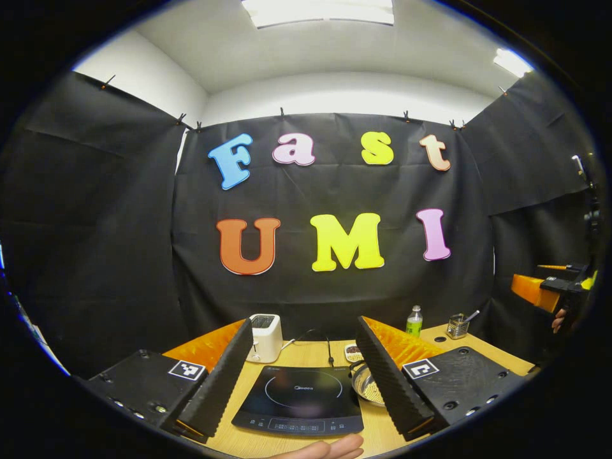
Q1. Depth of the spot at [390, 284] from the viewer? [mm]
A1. roughly 842 mm

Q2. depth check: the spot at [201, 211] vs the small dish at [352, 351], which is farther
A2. the spot at [201, 211]

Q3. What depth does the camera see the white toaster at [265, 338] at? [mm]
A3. roughly 539 mm

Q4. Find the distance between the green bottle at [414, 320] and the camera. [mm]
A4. roughly 560 mm

